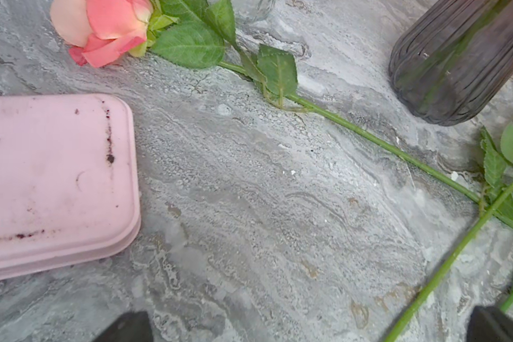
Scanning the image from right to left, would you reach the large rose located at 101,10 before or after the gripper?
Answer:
after
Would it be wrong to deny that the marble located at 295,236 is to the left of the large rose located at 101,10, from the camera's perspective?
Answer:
no
